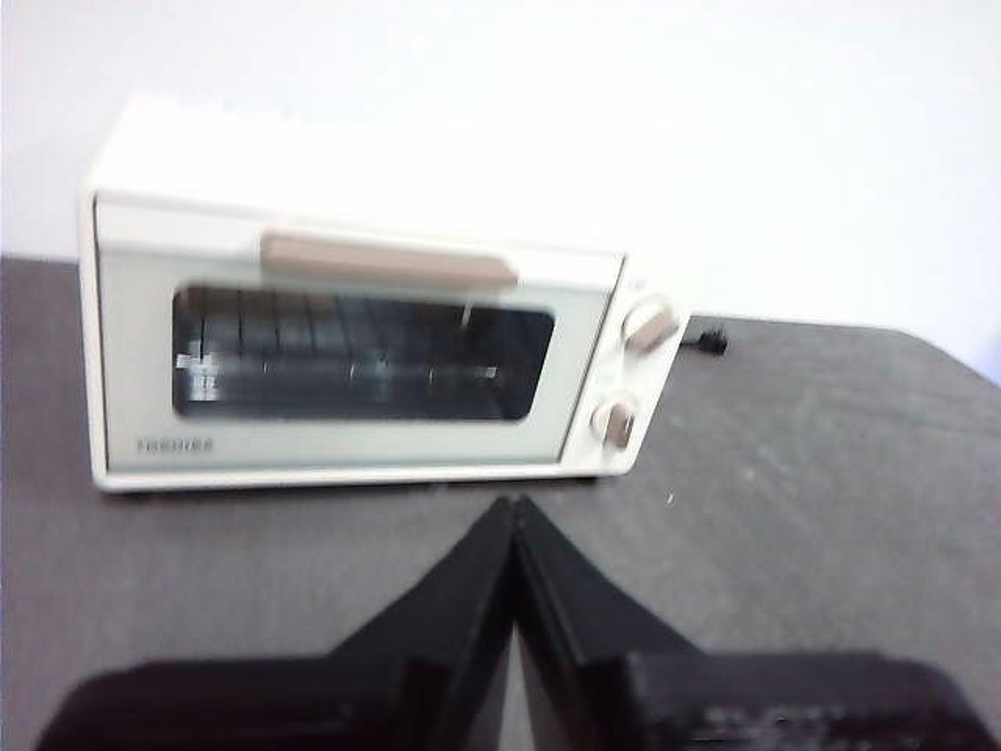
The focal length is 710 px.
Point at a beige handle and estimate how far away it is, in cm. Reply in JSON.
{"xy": [287, 254], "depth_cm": 34.9}
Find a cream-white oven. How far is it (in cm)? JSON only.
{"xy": [207, 351], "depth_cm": 39.7}
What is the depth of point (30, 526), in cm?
41.9
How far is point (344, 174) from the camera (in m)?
0.43
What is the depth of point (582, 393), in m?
0.49
